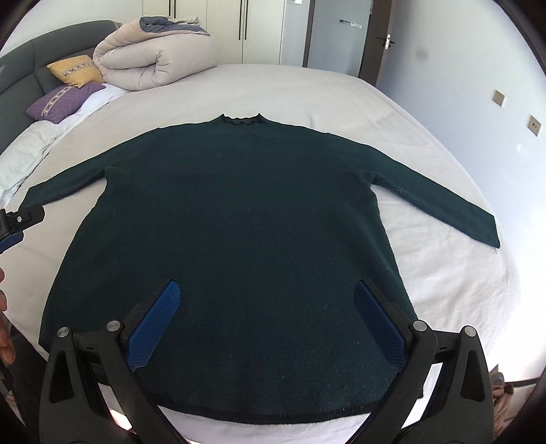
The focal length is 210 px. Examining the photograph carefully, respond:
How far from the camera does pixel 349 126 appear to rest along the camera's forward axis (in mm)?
612

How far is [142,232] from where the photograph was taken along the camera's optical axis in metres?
0.293

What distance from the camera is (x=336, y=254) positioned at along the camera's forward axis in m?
0.285

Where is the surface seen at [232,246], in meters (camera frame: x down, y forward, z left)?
(0.030, 0.289, 0.051)

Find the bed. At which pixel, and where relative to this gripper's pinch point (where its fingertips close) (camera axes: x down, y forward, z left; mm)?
[443, 290], offset (72, 124, -289)

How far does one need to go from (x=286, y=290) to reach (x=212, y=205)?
0.179 m

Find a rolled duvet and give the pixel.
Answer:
[153,57]

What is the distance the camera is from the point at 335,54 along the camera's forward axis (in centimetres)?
259.3

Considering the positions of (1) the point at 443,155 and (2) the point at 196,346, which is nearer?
(2) the point at 196,346

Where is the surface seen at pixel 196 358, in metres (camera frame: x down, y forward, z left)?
(0.146, 0.191, 0.080)

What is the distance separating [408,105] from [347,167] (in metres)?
1.742

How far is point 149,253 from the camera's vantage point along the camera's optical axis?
0.889 feet

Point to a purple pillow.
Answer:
(63,101)

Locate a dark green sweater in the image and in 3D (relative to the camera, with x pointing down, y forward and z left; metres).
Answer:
[238, 218], at (-0.010, 0.321, 0.046)

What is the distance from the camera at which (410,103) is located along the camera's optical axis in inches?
53.14

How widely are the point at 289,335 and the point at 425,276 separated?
239mm

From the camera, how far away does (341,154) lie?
1.474 feet

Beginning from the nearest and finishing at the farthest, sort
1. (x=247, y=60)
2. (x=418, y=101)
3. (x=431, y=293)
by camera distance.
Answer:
(x=431, y=293)
(x=418, y=101)
(x=247, y=60)

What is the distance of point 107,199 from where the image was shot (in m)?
0.333

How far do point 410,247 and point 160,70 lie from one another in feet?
4.422

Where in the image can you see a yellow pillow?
(75, 69)

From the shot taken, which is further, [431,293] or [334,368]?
[431,293]
